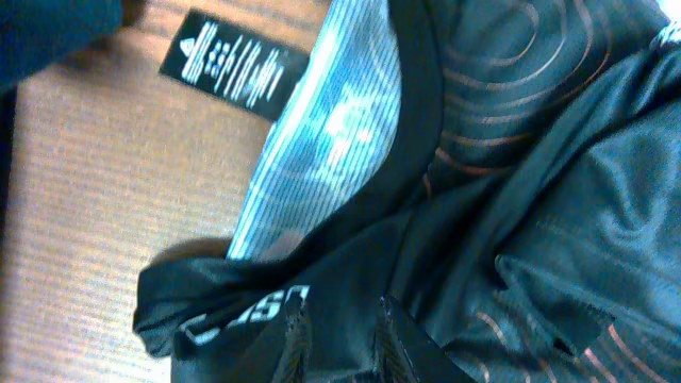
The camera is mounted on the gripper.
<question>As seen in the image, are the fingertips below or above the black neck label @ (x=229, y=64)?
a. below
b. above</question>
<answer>a</answer>
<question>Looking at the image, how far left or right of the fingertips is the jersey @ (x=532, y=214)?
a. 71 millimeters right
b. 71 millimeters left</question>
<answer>a</answer>
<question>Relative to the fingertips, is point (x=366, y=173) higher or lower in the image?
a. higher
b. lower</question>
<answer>a</answer>
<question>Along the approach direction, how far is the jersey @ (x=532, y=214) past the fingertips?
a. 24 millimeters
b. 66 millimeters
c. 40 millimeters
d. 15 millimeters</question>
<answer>c</answer>
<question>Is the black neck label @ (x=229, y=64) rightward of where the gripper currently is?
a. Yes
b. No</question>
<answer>b</answer>
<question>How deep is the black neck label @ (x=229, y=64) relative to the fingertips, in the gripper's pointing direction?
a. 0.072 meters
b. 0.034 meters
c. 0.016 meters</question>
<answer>a</answer>
